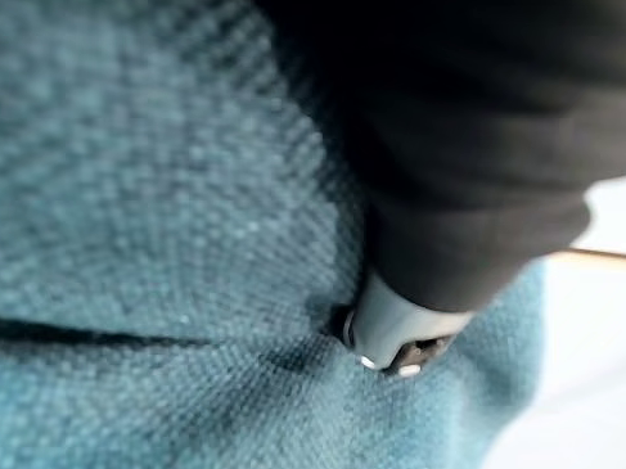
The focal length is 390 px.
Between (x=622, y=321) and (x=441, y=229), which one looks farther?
(x=622, y=321)

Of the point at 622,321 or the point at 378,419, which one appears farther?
the point at 622,321

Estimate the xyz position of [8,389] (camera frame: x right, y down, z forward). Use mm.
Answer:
(-51, 26, 64)

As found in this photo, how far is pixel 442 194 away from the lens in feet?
0.213

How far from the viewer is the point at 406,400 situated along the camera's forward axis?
110 millimetres

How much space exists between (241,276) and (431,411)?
0.249 feet

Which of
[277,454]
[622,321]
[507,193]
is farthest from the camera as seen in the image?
[622,321]

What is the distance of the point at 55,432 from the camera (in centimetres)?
6.6

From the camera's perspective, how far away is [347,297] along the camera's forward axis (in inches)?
3.39

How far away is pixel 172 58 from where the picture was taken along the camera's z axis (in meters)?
0.061

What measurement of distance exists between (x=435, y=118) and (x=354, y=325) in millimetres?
48

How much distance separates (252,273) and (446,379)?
74mm

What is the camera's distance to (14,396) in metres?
0.064

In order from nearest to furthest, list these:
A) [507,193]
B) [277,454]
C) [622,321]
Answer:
[507,193], [277,454], [622,321]

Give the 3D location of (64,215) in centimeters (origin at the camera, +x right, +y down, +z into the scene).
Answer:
(-4.0, -0.3, 6.5)

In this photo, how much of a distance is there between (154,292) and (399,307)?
5.0 cm

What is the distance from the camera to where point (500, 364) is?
117 mm

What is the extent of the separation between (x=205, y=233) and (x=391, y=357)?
0.050 meters

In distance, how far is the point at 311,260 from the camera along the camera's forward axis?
0.082 meters

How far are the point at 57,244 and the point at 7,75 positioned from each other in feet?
0.090

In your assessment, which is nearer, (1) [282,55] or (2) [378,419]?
(1) [282,55]

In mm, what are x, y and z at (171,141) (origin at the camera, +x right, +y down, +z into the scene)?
(-22, -14, 63)

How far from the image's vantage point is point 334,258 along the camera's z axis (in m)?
0.082
